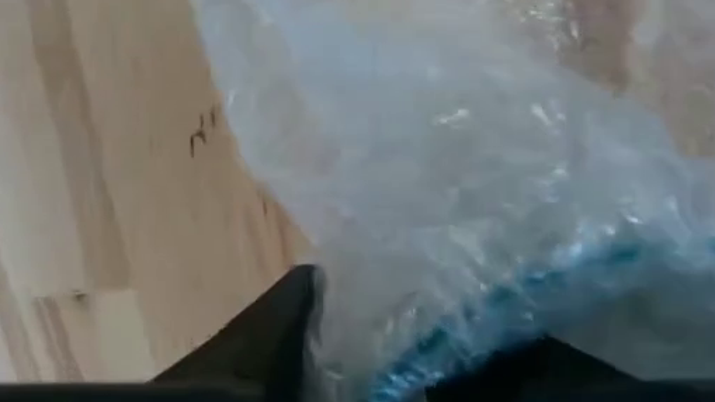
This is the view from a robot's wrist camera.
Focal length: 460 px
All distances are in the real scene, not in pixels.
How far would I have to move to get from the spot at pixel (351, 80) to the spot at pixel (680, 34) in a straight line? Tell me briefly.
Approximately 95 mm.
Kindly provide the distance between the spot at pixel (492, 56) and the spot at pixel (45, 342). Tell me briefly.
They're about 169 mm apart.
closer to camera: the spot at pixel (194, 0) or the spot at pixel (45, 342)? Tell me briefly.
Going with the spot at pixel (194, 0).
